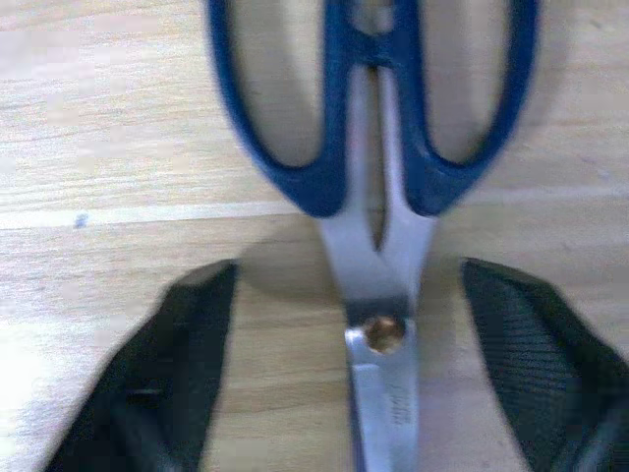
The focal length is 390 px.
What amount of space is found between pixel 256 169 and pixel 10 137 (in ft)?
0.21

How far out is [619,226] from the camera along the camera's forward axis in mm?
102

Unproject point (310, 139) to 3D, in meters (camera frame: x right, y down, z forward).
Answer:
(-0.001, -0.024, 0.094)

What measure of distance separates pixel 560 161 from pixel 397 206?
0.152 feet

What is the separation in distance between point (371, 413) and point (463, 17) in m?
0.10

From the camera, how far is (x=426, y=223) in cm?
9.2

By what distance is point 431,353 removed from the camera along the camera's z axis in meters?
0.10

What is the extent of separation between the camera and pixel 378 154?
3.67 inches

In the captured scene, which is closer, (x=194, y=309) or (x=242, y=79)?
(x=194, y=309)

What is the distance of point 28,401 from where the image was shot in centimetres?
10.5

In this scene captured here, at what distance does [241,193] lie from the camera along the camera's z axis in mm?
99

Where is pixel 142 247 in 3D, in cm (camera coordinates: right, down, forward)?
(-4.5, 0.2, 10.1)

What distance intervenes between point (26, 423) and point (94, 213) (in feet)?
0.21

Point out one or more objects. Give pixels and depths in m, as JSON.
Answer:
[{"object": "dark blue-handled scissors", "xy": [378, 158], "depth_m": 0.093}]

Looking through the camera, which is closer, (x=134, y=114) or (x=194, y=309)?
(x=194, y=309)

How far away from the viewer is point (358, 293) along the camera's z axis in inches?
3.69

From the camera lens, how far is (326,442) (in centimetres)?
10.5
